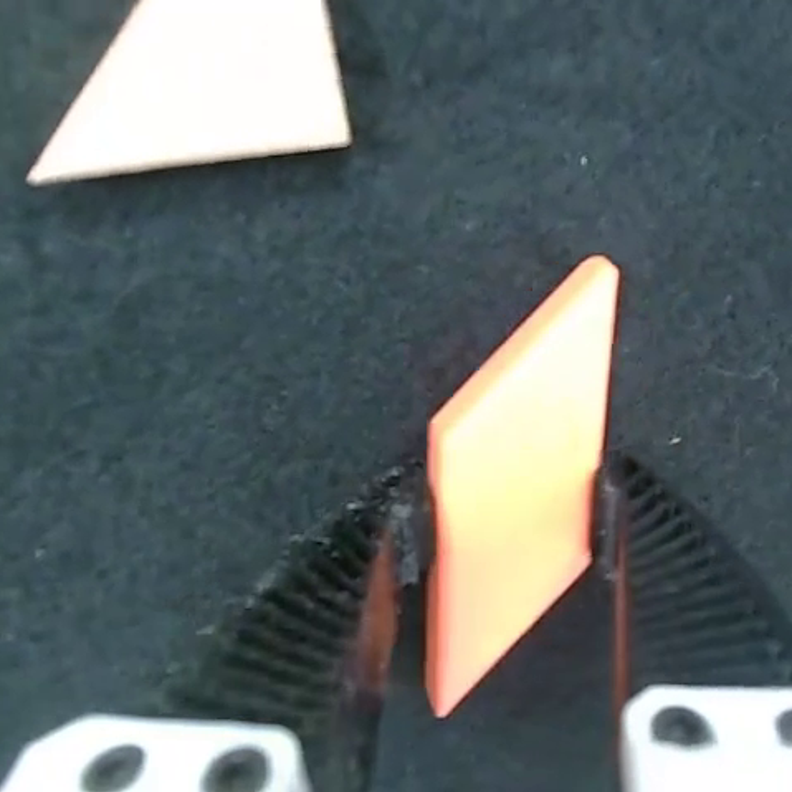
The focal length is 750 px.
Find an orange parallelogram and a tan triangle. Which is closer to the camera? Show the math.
Orange parallelogram: pixel (523, 465), depth ≈ 11.4 cm
Tan triangle: pixel (209, 91), depth ≈ 8.4 cm
Comparison: 8.4 < 11.4
Closer: tan triangle
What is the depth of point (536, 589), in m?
0.123
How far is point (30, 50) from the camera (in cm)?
8.4
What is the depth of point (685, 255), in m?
0.115
